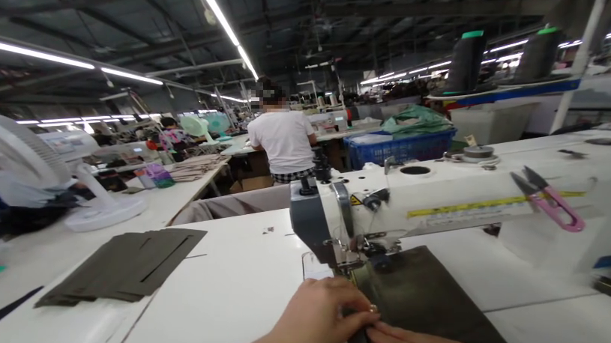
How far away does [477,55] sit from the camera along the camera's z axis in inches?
17.12

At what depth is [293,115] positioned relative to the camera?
1452 millimetres

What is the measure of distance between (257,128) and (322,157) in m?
1.377

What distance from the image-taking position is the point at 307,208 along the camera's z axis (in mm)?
227

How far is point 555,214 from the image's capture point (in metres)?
0.213

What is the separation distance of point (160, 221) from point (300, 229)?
0.781 meters

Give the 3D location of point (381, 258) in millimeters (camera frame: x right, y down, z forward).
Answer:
(79, 120, 227)

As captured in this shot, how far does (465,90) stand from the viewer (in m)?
0.479

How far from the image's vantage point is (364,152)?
1490 mm

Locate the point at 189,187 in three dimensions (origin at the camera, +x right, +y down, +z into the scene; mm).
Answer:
(-588, 109, 1208)

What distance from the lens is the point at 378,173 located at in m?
0.252

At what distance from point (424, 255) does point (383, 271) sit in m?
0.075

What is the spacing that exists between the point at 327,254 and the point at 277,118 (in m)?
1.316

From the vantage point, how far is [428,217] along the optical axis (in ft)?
0.747

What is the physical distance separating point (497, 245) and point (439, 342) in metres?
0.271

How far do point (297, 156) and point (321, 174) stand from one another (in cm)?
125.6

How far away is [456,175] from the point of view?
223 mm

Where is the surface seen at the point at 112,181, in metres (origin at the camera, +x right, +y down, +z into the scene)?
(-1.065, 0.080, 1.345)
